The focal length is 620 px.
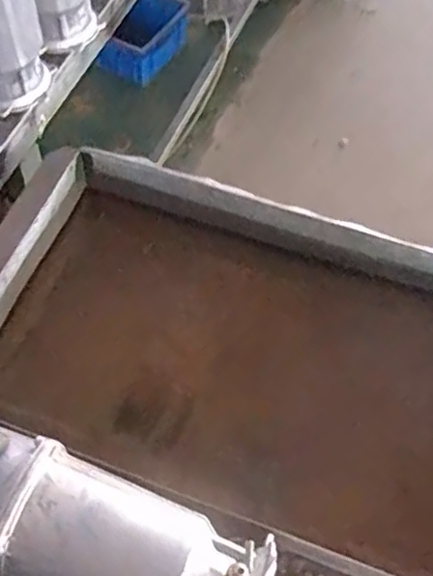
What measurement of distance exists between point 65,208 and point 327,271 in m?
0.413

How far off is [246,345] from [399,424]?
0.259 metres

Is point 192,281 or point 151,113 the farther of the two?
point 151,113

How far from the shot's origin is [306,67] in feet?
7.833

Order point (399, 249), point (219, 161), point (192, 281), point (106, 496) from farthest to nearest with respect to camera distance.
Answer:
point (219, 161) → point (192, 281) → point (399, 249) → point (106, 496)

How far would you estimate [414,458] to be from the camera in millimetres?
917

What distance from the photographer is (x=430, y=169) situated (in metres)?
2.175

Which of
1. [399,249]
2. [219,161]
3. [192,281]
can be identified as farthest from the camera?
[219,161]

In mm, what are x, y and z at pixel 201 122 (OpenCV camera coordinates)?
(-58, -552, 2157)

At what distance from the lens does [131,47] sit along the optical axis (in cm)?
211.4

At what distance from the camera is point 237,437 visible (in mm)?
1010

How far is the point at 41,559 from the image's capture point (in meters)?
0.501

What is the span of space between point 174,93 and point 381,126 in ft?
2.339

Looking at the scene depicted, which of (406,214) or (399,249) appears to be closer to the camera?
(399,249)

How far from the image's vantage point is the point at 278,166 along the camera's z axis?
2.119 m

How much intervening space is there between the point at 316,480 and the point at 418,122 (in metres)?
1.623

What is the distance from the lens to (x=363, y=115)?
88.83 inches

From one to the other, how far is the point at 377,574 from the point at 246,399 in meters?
0.421

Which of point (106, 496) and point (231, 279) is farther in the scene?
point (231, 279)

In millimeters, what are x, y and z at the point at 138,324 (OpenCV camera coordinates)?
(-129, 62, 1005)

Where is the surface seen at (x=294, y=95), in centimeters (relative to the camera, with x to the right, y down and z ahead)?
(26.2, -66.9, 230.4)

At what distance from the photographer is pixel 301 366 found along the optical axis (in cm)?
99.8

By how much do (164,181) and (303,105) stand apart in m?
1.469
